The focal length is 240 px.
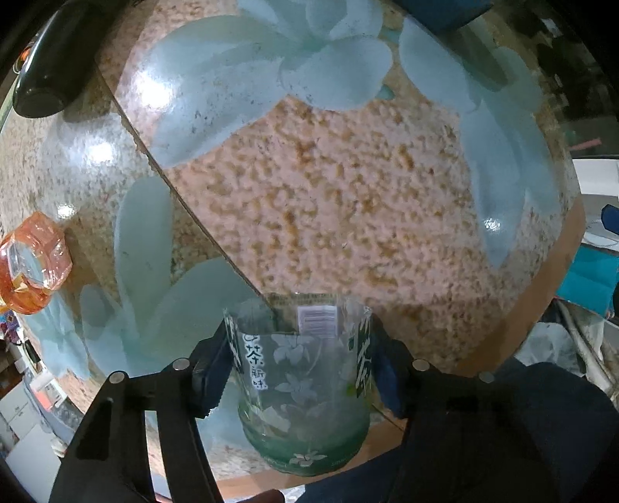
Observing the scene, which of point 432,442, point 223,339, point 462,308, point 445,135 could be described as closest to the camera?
point 432,442

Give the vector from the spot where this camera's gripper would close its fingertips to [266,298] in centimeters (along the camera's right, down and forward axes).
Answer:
(-2.0, -1.3, -0.8)

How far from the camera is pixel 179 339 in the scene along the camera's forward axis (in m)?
0.127

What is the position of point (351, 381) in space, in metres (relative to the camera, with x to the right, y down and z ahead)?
(0.016, 0.041, 0.071)

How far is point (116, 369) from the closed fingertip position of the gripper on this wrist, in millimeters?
163

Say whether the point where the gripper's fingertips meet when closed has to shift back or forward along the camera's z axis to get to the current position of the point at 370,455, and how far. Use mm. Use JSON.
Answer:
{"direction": "forward", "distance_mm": 28}

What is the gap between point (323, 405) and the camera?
6.6 cm

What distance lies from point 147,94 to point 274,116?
0.286ft

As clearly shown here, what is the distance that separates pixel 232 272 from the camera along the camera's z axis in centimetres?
11.9

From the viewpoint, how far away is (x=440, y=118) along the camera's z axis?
0.106 metres

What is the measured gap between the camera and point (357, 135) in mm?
108

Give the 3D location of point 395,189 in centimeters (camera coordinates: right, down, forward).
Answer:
(4.7, -3.5, 11.4)

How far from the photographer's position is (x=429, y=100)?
10.4 centimetres

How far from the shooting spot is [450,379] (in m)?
0.062

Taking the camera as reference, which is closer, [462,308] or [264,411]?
[264,411]

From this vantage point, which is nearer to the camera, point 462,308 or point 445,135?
point 445,135

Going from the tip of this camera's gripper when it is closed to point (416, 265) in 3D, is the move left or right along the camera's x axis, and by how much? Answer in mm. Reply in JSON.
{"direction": "right", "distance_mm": 62}

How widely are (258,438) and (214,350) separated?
0.128 feet

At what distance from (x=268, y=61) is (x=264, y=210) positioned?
8.7 cm

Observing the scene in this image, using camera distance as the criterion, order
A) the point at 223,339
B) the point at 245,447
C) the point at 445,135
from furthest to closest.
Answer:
1. the point at 245,447
2. the point at 445,135
3. the point at 223,339

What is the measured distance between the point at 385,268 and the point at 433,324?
0.054m

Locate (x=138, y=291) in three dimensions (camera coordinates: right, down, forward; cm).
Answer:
(-10.2, 2.1, 12.0)

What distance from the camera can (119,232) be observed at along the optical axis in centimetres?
11.2

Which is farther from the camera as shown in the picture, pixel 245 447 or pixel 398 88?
pixel 245 447

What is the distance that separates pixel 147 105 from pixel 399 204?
6.27 inches

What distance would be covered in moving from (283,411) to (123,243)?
128 mm

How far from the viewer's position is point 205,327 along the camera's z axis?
12.5 centimetres
